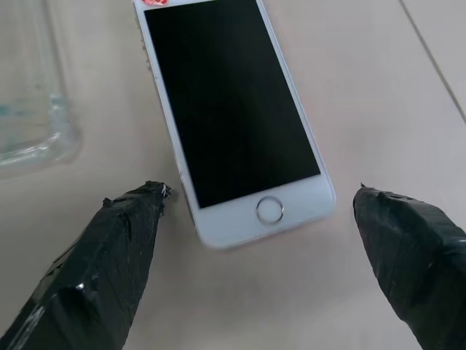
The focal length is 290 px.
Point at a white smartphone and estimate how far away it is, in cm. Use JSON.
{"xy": [256, 180], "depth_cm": 10.9}
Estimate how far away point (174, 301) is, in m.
0.098
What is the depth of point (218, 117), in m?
0.112
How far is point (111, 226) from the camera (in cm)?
6.7
